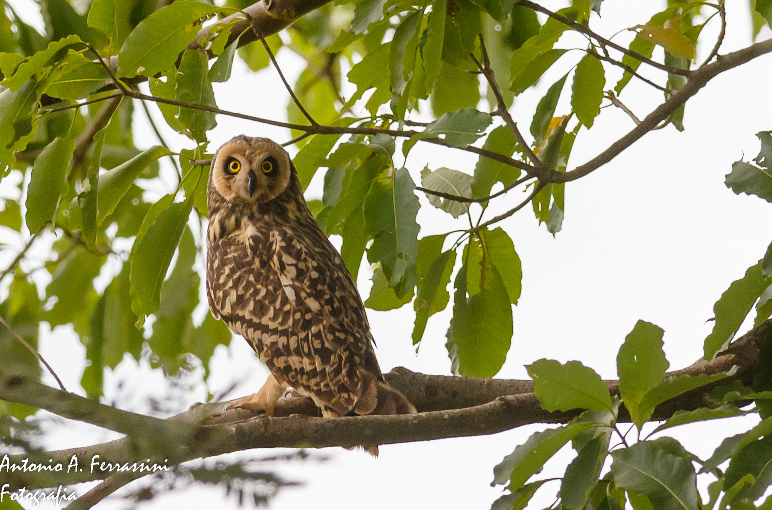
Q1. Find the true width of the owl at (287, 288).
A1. 15.0 centimeters.

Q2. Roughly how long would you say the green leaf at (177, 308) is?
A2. 16.5 centimeters.

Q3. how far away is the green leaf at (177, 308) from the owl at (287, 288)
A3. 16.1 centimeters.

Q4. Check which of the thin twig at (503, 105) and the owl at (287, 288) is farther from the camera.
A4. The owl.

